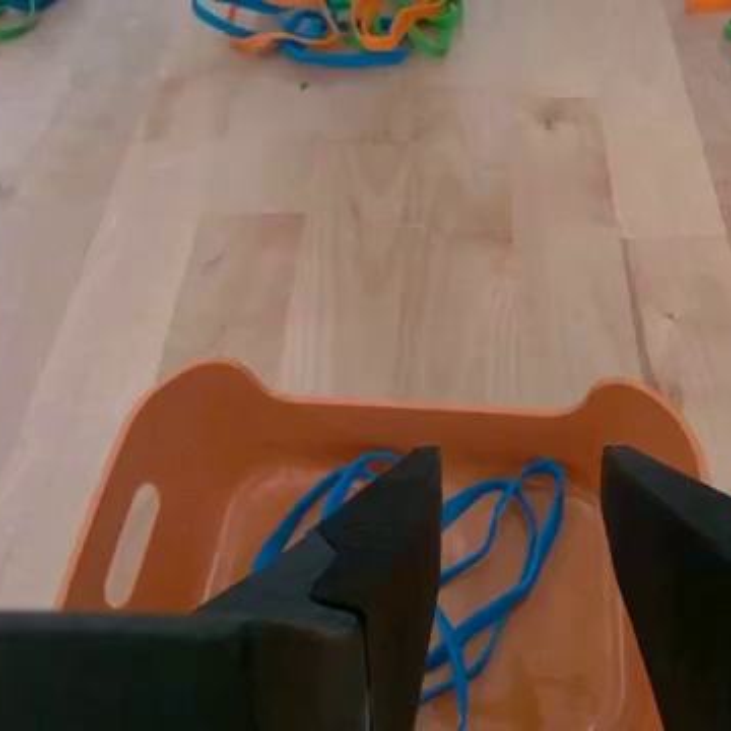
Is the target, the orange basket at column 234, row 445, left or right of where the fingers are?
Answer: Left
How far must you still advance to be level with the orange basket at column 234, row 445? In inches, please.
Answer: About 4 in
